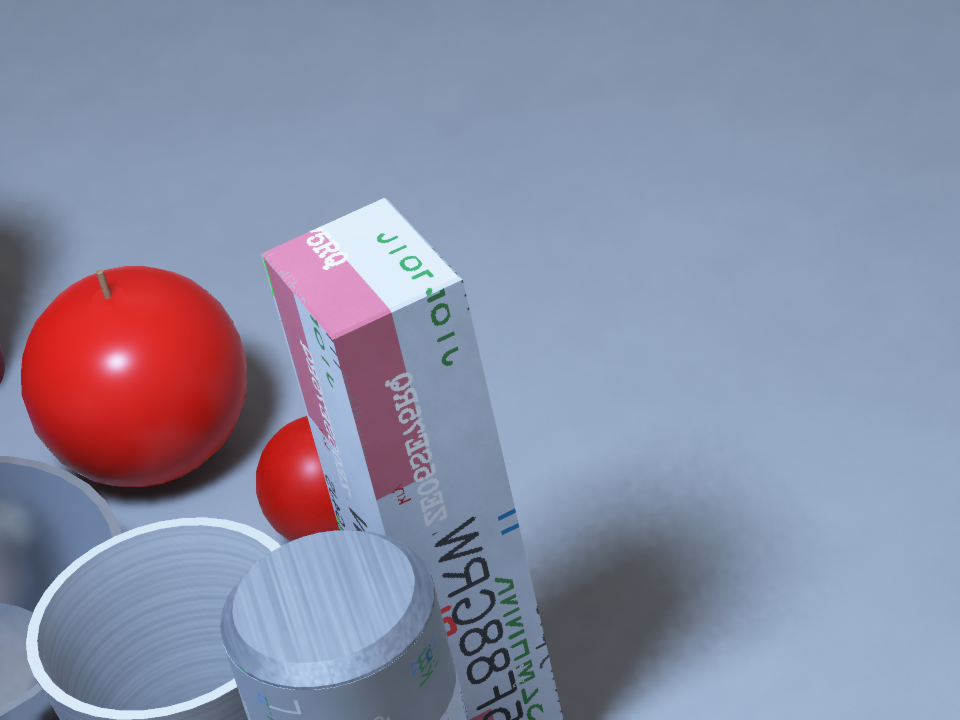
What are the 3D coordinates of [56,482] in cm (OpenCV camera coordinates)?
(-13.2, 3.8, 87.9)

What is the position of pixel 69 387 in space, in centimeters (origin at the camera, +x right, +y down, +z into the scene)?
(-13.0, 0.9, 89.0)

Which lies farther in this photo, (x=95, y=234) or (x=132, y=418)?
(x=95, y=234)

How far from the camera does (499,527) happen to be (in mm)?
747

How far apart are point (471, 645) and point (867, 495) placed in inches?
6.45

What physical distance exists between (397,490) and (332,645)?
0.221ft

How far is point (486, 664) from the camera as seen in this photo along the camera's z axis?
77.2 cm

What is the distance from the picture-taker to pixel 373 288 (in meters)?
0.699

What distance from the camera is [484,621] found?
76.3 cm

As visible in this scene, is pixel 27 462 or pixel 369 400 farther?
pixel 27 462

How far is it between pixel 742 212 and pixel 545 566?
18.1cm

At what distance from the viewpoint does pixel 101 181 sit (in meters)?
1.074

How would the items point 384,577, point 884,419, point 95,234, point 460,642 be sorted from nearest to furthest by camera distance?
point 384,577 < point 460,642 < point 884,419 < point 95,234

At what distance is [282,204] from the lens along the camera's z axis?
3.418ft

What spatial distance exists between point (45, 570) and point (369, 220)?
222 mm

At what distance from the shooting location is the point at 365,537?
69.4cm

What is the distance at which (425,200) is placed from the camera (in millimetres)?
1028

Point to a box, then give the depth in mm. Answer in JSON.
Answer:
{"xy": [415, 438], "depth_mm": 717}
